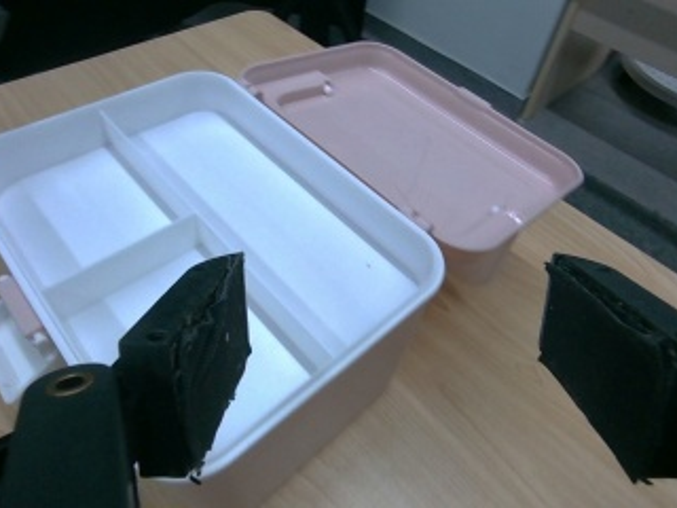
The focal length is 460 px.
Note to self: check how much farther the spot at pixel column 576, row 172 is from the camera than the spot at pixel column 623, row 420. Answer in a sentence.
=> The spot at pixel column 576, row 172 sits 0.241 m further back.
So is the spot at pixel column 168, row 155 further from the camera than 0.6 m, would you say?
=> No.
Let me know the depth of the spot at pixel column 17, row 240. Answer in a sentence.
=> It's 0.239 m away.
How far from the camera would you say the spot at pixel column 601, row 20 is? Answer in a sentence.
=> Its depth is about 1.229 m.
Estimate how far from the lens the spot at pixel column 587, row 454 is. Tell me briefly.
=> Roughly 0.292 m.
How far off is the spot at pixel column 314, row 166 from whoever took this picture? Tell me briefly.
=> Depth: 0.266 m.
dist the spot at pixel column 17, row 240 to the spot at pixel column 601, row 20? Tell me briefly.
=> Approximately 1.475 m.
